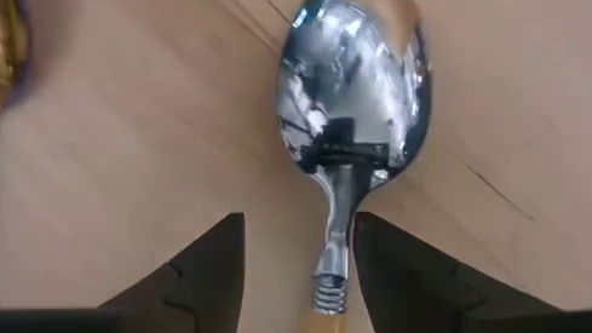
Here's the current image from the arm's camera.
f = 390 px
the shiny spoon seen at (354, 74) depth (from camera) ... 0.10 m
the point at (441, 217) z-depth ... 0.12 m
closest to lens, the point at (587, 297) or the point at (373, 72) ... The point at (373, 72)
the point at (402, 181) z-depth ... 0.12 m
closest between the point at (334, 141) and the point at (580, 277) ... The point at (334, 141)
